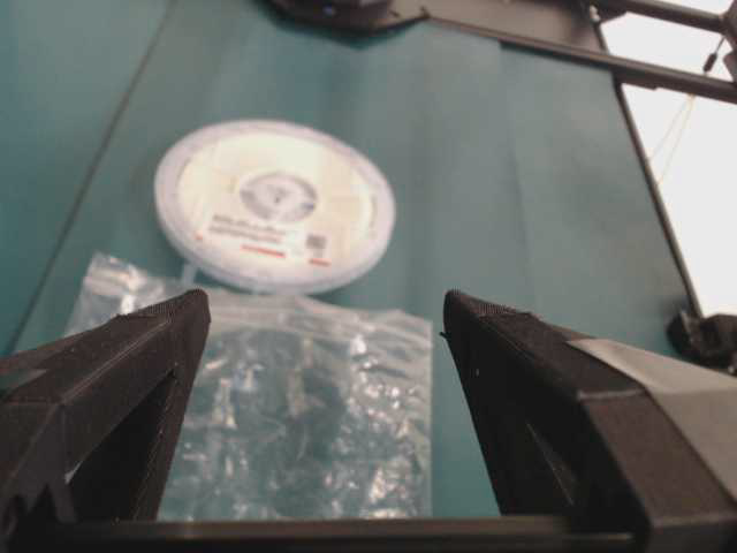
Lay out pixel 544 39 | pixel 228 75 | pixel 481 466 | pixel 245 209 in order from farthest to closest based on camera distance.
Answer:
pixel 544 39, pixel 228 75, pixel 245 209, pixel 481 466

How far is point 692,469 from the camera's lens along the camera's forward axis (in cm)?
7.6

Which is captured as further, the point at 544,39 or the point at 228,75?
the point at 544,39

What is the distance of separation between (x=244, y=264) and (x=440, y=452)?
166mm

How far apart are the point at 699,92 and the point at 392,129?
0.360m

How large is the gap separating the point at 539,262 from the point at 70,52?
40.0cm

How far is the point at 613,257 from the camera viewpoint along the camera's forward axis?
0.547m

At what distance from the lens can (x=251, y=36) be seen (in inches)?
25.53

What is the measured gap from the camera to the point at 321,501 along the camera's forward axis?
1.223 feet

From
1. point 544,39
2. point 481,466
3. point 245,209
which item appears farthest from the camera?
point 544,39

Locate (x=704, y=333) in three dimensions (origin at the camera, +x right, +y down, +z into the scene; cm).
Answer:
(23.9, 4.2, 50.1)

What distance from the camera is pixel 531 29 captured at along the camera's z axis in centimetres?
75.2

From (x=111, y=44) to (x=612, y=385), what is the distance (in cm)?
59.4

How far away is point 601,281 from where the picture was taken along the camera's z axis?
52.6 cm

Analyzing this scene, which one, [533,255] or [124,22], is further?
[124,22]

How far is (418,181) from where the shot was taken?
22.01 inches

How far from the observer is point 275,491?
371 millimetres

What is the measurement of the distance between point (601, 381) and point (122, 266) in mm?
392

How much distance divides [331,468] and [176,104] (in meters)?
0.319

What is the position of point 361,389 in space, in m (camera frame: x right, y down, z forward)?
(0.003, 0.068, 0.422)

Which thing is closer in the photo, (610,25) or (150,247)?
(150,247)

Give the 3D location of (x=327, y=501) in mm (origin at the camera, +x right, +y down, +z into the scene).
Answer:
(-14, 117, 373)

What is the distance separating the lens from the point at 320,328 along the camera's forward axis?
1.462 feet
